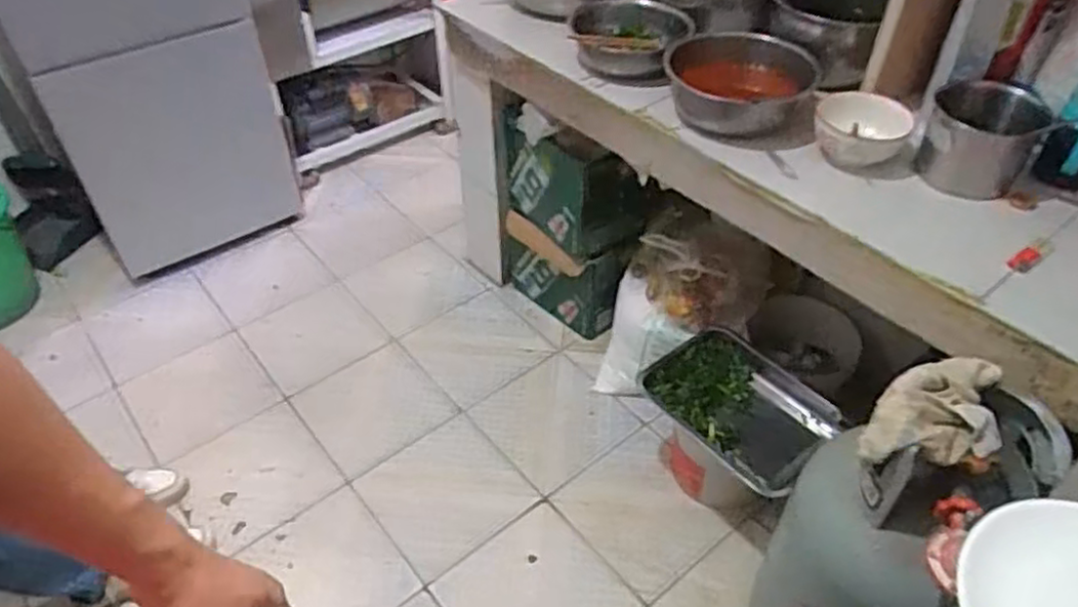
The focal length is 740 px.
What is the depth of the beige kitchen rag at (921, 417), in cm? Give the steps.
Opposite edges: (858, 442), (1002, 442)
Real size ≈ 16.8 cm
Size in pixels = 1002 − 858 = 144 px
Distance = focal length × real size ÷ size in pixels = 740 × 16.8 ÷ 144 = 86.3 cm
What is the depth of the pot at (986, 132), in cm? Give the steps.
Opposite edges: (933, 96), (1054, 129)
Real size ≈ 17.7 cm
Size in pixels = √((1054 − 933)² + (129 − 96)²) = 125 px
Distance = focal length × real size ÷ size in pixels = 740 × 17.7 ÷ 125 = 104.8 cm
